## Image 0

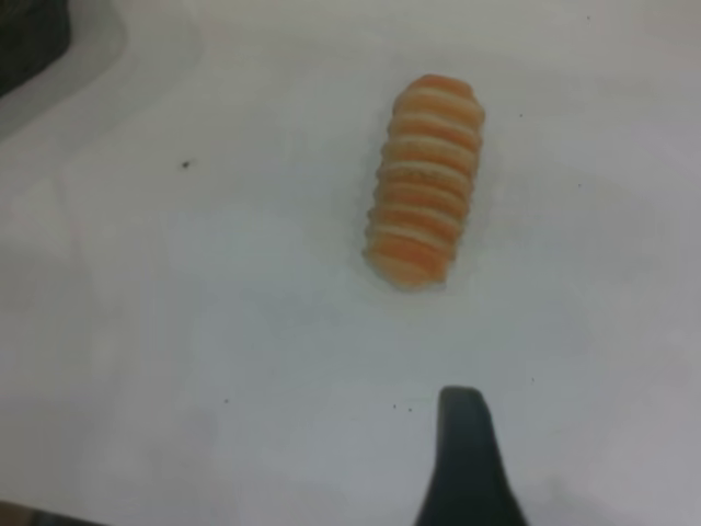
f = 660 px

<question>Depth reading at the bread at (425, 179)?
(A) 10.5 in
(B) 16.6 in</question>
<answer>B</answer>
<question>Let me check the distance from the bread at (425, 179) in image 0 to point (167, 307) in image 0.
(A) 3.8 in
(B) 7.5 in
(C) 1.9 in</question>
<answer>B</answer>
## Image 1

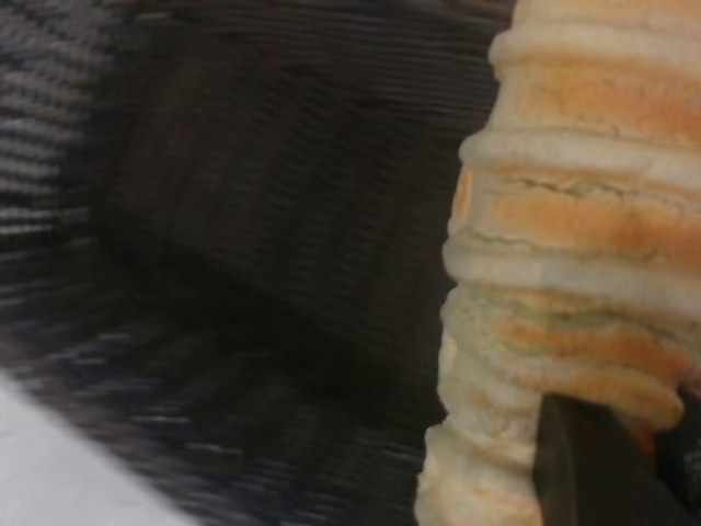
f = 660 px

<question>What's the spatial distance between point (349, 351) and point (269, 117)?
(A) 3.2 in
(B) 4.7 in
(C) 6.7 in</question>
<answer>B</answer>
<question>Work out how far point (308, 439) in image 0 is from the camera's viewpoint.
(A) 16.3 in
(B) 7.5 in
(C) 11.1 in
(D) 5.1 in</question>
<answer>A</answer>
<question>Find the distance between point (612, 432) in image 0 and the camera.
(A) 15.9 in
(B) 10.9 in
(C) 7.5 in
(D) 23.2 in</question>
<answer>A</answer>
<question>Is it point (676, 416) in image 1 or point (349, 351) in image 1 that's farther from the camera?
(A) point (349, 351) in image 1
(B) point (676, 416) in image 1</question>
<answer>A</answer>
